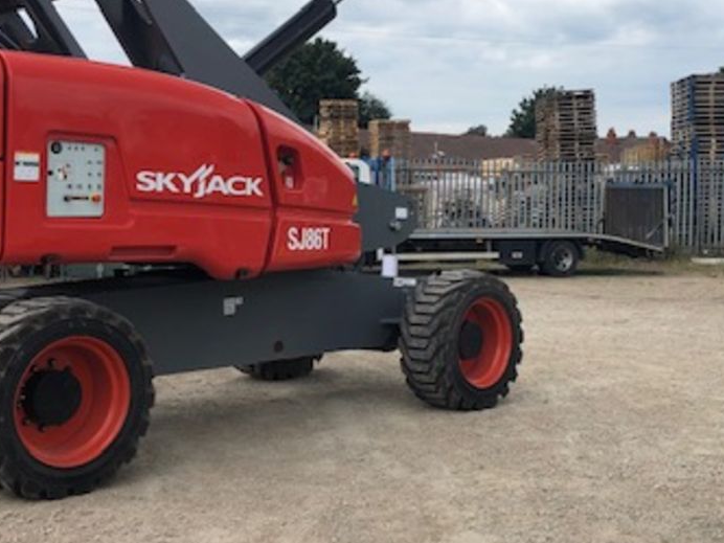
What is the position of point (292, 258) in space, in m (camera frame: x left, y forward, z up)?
(0.43, 6.90, 0.08)

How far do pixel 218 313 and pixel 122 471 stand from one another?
3.70ft

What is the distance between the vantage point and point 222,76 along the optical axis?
722 centimetres

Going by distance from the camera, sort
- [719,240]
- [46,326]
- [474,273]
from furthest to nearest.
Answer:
1. [719,240]
2. [474,273]
3. [46,326]

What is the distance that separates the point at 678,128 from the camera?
22.8 m

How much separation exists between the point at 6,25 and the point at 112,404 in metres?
2.81

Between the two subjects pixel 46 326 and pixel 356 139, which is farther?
pixel 356 139

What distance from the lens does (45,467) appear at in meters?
5.51

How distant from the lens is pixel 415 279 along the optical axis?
8044 millimetres

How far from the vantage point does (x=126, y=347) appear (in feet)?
19.1

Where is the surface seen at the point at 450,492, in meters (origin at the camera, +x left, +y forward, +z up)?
(-0.46, 5.69, -1.13)

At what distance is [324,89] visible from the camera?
59.6 meters

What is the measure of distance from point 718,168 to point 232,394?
15.5 m

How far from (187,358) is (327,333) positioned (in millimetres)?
1170

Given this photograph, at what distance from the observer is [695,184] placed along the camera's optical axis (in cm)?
2123

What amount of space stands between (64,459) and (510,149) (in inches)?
2294

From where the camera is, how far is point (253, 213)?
21.6 ft

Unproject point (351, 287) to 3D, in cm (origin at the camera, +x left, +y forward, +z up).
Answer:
(7, 757, -10)

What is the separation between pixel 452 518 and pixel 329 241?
2.45 m

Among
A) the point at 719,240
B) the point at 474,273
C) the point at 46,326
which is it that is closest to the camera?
the point at 46,326

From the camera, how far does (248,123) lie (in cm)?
656

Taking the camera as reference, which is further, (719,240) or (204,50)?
(719,240)
